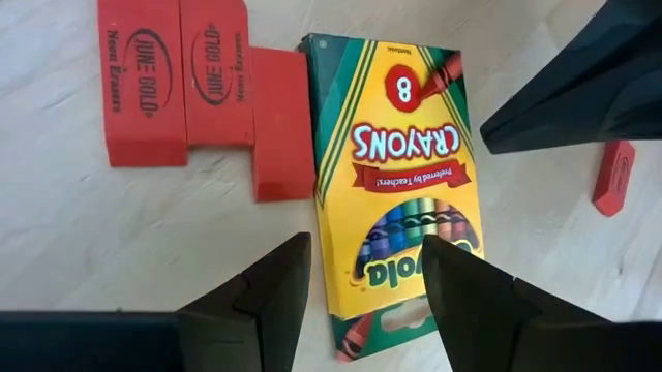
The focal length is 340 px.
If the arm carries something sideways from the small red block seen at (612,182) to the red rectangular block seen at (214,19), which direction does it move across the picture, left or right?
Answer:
left
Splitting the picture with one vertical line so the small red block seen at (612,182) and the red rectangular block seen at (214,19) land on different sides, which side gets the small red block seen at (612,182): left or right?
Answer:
right
